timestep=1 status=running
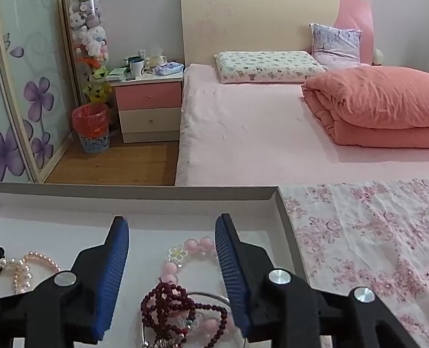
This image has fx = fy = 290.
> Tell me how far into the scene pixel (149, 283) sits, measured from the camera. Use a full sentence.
Along the camera's viewing axis, pixel (149, 283) is 0.217 metres out.
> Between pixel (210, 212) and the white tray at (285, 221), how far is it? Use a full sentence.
Measured point to point, the white tray at (285, 221) and pixel (210, 212) are 0.075 metres apart.
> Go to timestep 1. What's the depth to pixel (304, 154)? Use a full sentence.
The z-distance from the camera to pixel (304, 154) is 0.989 metres.
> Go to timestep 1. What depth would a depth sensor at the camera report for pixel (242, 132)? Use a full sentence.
Pixel (242, 132) is at a depth of 1.125 metres.
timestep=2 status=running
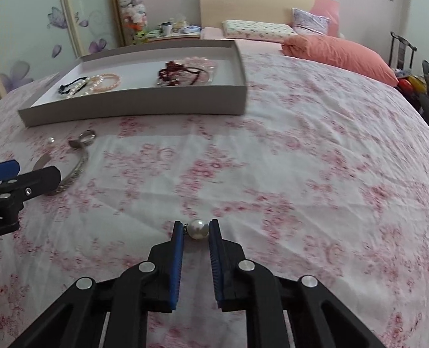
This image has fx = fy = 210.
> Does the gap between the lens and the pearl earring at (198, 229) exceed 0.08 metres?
yes
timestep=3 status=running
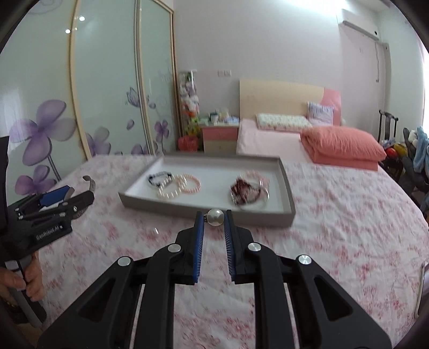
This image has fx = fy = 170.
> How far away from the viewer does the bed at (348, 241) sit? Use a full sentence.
The bed at (348, 241) sits 0.190 metres from the camera.
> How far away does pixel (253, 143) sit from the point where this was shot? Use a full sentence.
The camera is separated from pixel (253, 143) by 1.415 metres.
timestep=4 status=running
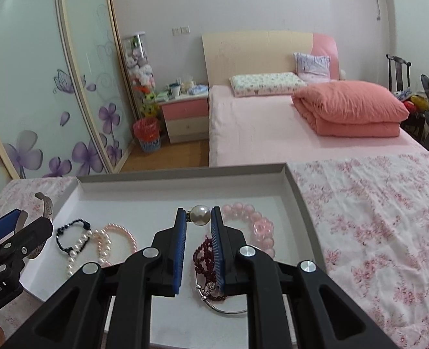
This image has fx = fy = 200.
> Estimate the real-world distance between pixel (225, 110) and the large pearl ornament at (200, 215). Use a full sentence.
distance from pixel (225, 110) to the large pearl ornament at (200, 215) is roughly 1.322 metres
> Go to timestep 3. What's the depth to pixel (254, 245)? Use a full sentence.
The estimated depth of pixel (254, 245) from the camera is 0.073 metres.
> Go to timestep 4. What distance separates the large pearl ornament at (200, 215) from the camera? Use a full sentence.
The depth at the large pearl ornament at (200, 215) is 0.128 metres.
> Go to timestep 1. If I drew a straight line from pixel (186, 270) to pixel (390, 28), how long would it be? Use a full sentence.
Measured point to point, pixel (186, 270) and pixel (390, 28) are 2.630 metres apart.
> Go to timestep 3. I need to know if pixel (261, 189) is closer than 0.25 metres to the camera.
no
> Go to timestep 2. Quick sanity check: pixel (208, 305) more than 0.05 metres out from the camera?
yes
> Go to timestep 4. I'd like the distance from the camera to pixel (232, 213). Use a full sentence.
Pixel (232, 213) lies at roughly 0.224 metres from the camera.
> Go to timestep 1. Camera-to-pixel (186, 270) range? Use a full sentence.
The estimated depth of pixel (186, 270) from the camera is 0.228 metres.
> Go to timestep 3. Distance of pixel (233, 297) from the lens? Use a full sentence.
From the lens, pixel (233, 297) is about 0.155 metres away.
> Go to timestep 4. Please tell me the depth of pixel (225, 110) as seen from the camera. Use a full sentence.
The depth at pixel (225, 110) is 1.358 metres.
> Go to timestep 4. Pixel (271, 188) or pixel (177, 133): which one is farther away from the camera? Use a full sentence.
Of pixel (271, 188) and pixel (177, 133), the one sitting further away is pixel (177, 133).
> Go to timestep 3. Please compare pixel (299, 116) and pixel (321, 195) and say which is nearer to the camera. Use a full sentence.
Depth-wise, of pixel (299, 116) and pixel (321, 195), the nearer is pixel (321, 195).
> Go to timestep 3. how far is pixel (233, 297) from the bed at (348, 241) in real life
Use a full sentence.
The bed at (348, 241) and pixel (233, 297) are 0.207 metres apart.
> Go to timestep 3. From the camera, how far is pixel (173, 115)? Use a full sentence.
Pixel (173, 115) is at a depth of 2.144 metres.
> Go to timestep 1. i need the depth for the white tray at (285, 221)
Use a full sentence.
The white tray at (285, 221) lies at roughly 0.241 metres from the camera.
